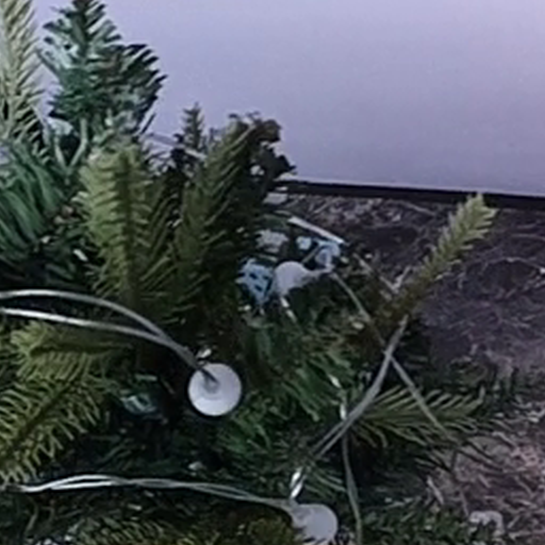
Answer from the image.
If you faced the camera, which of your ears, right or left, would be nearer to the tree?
Right.
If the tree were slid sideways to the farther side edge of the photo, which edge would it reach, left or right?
Right.
